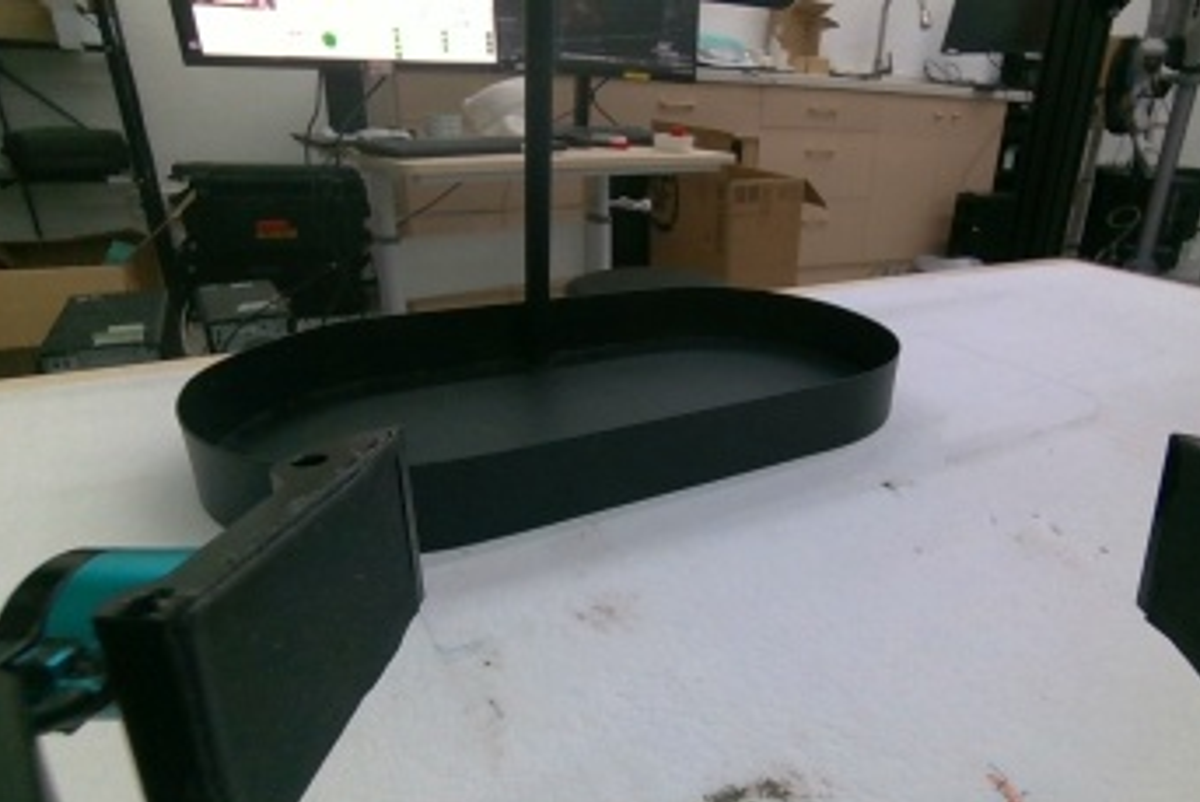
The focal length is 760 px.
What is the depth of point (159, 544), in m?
0.233
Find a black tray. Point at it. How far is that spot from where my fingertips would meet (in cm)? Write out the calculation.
Where the fingertips would meet: at (768, 470), depth ≈ 11.4 cm
Black tray: at (582, 404), depth ≈ 34.2 cm
Ahead = object depth - fingertip depth = 34.2 - 11.4 = 22.8 cm
Right of the fingertips ≈ -6.4 cm
Down from the fingertips ≈ -1.5 cm
Distance = √(ahead² + right² + down²) = √(22.8² + (-6.4)² + (-1.5)²) = 23.7 cm
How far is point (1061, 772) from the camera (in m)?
0.167
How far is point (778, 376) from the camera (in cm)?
38.8
